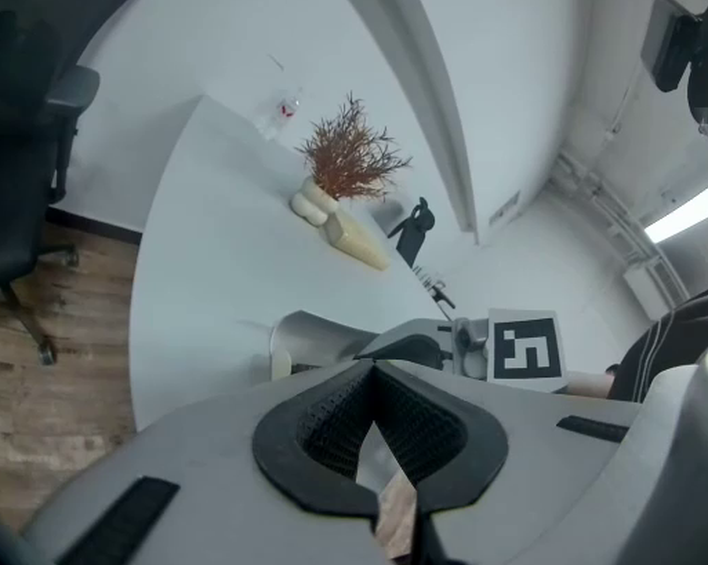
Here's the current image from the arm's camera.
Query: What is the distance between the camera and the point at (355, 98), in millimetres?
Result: 679
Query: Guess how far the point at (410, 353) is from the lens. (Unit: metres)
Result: 0.221
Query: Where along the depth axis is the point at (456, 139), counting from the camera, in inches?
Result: 39.7
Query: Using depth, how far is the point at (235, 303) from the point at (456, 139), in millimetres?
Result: 1413
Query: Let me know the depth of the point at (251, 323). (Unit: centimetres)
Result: 20.0
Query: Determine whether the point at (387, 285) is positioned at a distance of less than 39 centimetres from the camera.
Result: no
